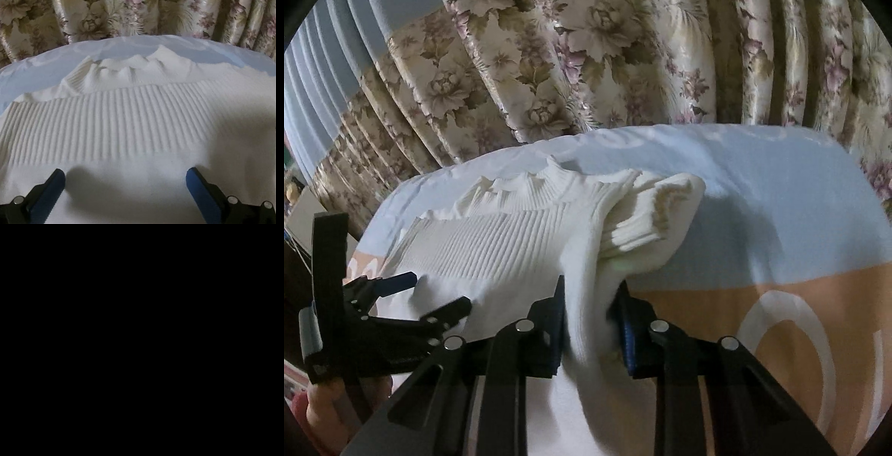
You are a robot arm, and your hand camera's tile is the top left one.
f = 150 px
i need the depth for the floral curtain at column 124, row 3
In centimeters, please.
Looks like 34.5 cm.
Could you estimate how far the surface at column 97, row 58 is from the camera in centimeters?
About 23.5 cm.
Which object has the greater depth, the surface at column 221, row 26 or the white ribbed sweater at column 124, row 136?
The surface at column 221, row 26 is further away.
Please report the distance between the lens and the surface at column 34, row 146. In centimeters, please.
It's 12.3 cm away.
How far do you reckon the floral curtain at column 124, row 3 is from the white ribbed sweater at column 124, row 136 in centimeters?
The distance is about 39.8 cm.
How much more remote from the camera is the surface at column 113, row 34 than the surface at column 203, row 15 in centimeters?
Close to 14.4 cm.
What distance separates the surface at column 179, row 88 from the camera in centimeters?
About 18.0 cm from the camera.
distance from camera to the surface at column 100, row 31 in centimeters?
About 47.4 cm from the camera.
